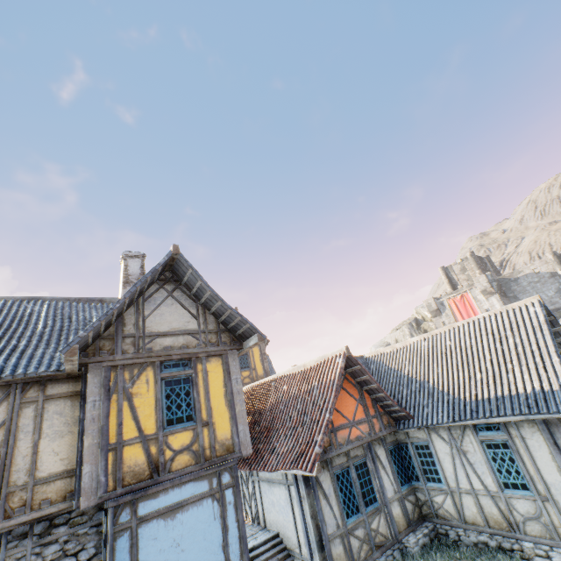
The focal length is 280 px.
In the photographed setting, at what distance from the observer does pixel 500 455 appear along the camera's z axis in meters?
8.07

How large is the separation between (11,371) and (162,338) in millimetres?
3282

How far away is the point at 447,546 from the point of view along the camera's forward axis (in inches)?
336

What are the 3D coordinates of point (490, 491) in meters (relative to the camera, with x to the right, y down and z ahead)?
(6.16, 6.19, 8.23)

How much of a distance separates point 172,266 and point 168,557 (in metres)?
7.16

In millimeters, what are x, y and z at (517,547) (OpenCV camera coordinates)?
(6379, 7181, 7547)

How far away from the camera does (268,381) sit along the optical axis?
1349cm

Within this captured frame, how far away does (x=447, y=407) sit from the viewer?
30.2ft

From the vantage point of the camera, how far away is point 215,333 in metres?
9.09

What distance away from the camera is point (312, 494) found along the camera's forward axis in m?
8.16

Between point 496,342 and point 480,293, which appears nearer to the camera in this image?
point 496,342

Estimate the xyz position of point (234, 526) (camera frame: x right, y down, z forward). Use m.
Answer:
(-1.15, 6.15, 7.01)

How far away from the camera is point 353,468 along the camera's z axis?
364 inches

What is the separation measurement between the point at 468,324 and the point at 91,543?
13.1 metres

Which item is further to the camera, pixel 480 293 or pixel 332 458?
pixel 480 293

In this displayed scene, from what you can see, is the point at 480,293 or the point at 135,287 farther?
the point at 480,293

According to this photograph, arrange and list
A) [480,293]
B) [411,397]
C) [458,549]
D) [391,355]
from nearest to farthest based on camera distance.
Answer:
[458,549], [411,397], [391,355], [480,293]

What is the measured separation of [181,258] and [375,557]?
10.5 m

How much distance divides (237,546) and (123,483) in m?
3.19

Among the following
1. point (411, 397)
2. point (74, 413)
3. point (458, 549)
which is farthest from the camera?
point (411, 397)

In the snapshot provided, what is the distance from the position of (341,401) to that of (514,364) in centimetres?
535

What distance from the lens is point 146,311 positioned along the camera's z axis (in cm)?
828

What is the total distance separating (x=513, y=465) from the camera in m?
7.84
